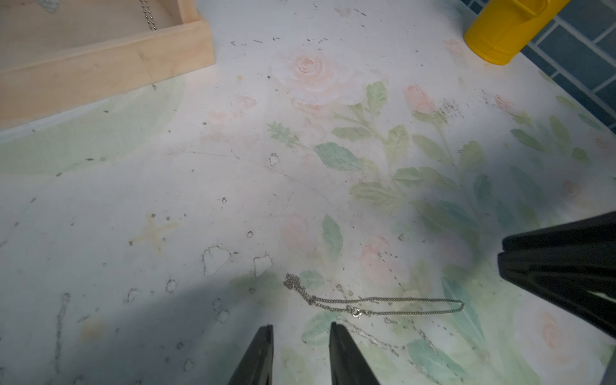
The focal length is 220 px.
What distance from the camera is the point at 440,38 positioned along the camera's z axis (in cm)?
35.7

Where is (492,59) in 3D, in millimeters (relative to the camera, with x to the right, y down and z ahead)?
(314, -226, 354)

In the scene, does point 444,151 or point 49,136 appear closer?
point 49,136

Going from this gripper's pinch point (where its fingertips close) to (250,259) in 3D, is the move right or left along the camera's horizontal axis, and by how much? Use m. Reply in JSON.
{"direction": "left", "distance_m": 0.038}

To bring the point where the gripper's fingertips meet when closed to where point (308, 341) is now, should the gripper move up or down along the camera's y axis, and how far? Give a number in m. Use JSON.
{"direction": "down", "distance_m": 0.037}

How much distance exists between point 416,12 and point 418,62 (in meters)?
0.138

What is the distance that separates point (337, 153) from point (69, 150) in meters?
0.224

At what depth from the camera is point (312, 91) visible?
0.246 metres

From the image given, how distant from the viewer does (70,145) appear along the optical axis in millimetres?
170

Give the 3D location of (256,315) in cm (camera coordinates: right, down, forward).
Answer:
(-3.1, 7.1, 15.0)

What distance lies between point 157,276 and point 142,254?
1.9 cm

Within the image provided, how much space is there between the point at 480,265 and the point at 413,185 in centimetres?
9.2

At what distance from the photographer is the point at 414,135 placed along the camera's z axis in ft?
0.827

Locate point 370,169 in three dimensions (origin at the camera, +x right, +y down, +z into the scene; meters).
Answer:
(0.070, -0.035, 0.220)

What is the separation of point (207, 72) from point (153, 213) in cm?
15.1

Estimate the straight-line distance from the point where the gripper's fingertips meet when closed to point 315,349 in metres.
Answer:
0.069

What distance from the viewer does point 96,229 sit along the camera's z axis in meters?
0.152

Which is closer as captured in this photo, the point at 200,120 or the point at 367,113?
the point at 200,120

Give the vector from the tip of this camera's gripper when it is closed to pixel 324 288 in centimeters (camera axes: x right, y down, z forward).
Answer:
(1.8, 0.9, 7.1)

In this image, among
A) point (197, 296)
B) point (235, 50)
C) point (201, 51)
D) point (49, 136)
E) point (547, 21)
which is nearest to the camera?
point (197, 296)

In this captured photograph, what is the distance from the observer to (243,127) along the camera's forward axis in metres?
0.208

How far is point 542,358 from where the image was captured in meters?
0.181

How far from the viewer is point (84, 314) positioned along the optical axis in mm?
132

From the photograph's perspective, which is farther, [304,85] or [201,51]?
[304,85]

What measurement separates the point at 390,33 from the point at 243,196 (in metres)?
0.338

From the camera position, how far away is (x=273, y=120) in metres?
0.219

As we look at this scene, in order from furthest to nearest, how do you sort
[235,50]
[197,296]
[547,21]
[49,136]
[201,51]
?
1. [547,21]
2. [235,50]
3. [201,51]
4. [49,136]
5. [197,296]
